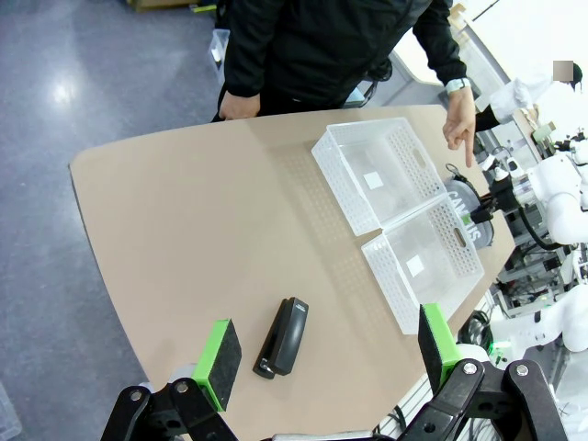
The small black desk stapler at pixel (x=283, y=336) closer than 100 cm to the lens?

yes

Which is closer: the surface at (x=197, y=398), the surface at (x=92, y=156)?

the surface at (x=197, y=398)

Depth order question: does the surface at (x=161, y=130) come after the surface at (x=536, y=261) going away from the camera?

no

